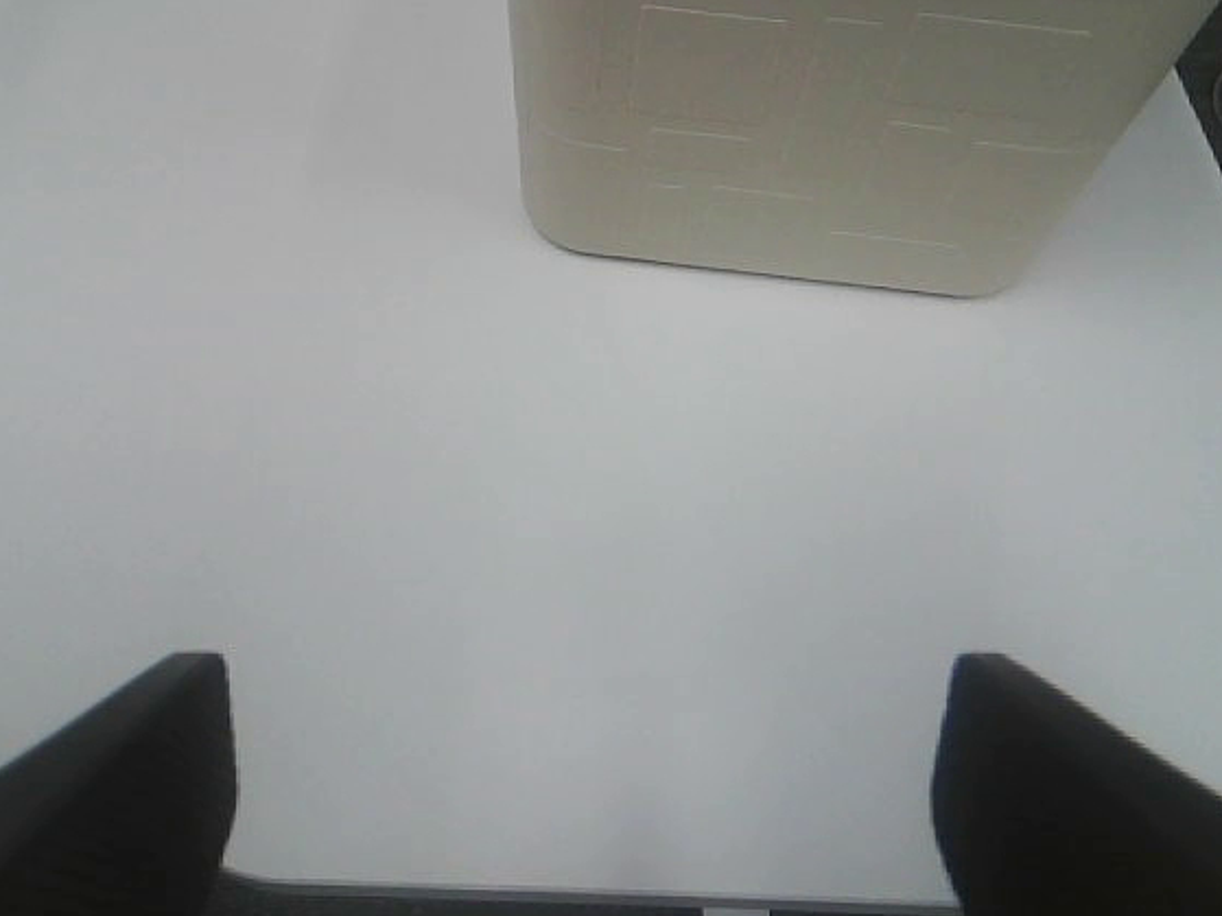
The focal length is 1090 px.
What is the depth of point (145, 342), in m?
0.440
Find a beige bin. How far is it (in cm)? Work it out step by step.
Pixel: (849, 114)
Opposite edges: (519, 128), (1126, 128)
Size in pixels = 1126 - 519 = 607 px
Real size ≈ 21.5 cm
Depth = focal length · real size / size in pixels = 1090 · 21.5 / 607 = 38.6 cm
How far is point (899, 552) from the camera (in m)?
0.393
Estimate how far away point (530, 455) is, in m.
0.413
